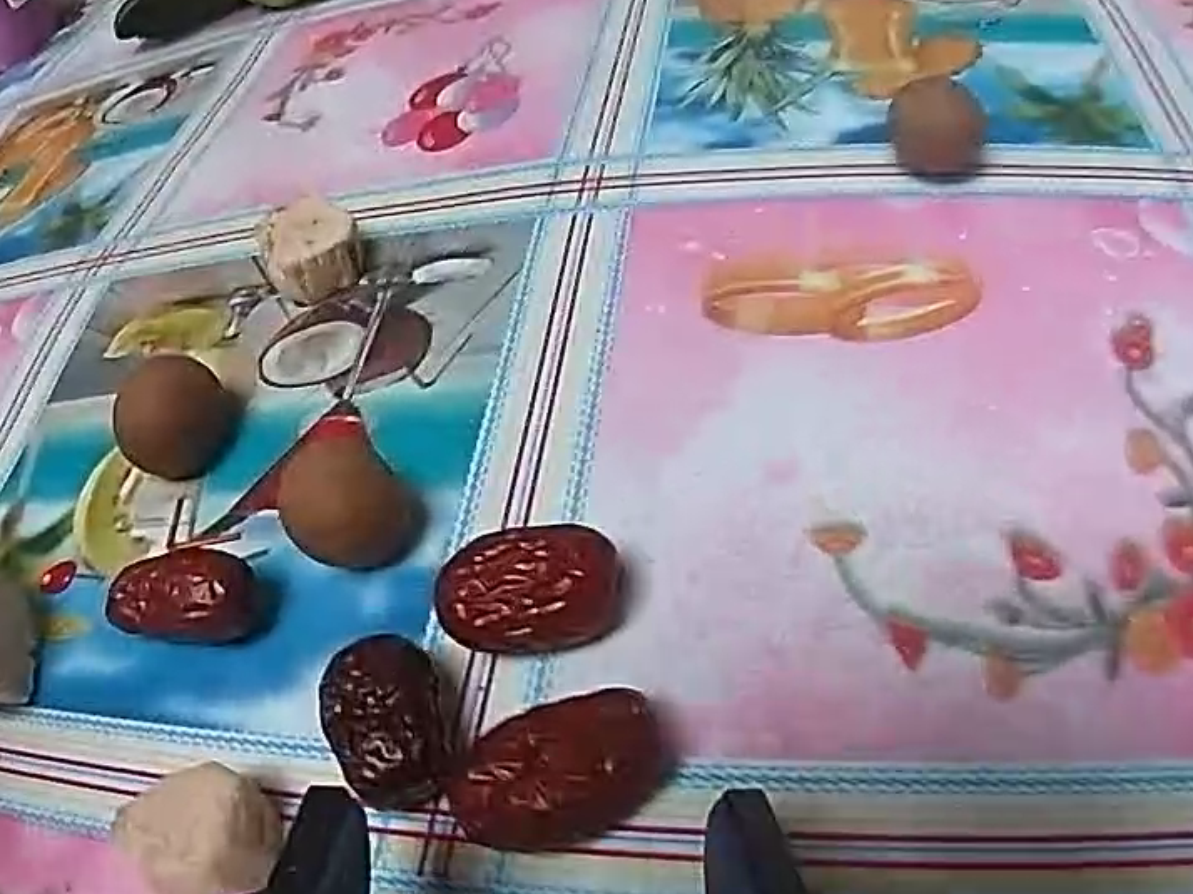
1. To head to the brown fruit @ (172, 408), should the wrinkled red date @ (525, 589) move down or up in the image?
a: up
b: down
a
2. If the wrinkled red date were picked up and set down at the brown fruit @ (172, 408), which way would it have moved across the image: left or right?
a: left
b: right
a
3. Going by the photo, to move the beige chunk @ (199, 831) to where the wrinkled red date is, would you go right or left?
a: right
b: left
a
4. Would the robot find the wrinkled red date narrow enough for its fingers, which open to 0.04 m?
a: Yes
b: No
a
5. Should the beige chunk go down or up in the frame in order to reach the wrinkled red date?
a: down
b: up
b
